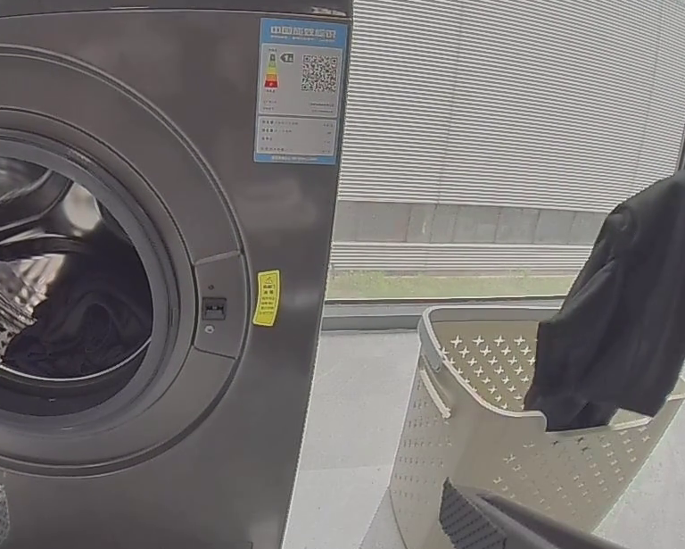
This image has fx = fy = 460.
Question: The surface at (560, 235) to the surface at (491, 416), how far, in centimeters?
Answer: I get 116.8 cm.

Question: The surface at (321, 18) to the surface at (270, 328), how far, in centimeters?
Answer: I get 26.5 cm.

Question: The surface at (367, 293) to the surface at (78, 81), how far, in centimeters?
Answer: I get 113.2 cm.

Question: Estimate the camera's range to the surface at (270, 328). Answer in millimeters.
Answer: Its depth is about 418 mm.

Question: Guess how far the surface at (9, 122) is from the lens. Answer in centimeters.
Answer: Approximately 28.9 cm.

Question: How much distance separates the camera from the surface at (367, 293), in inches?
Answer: 54.0 in, roughly.

